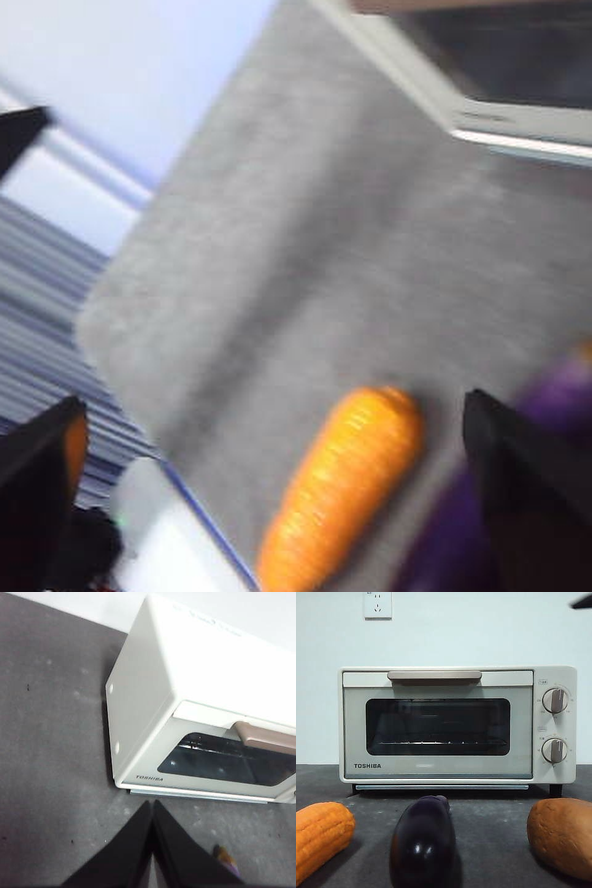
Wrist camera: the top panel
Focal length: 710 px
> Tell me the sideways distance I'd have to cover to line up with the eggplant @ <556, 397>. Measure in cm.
13.1 right
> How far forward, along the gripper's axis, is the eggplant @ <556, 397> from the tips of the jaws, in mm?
182
